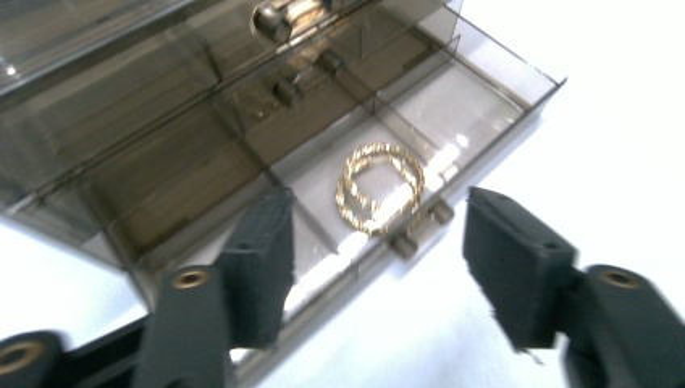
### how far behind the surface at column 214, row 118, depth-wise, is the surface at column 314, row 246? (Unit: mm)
32

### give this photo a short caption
robot gripper by a clear jewelry organizer

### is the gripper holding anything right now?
no, nothing between its fingers

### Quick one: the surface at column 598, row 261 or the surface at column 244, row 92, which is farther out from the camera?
surface at column 598, row 261

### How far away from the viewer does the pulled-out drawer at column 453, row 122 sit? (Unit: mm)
208

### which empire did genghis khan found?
the mongol empire

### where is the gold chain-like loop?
in the open clear drawer

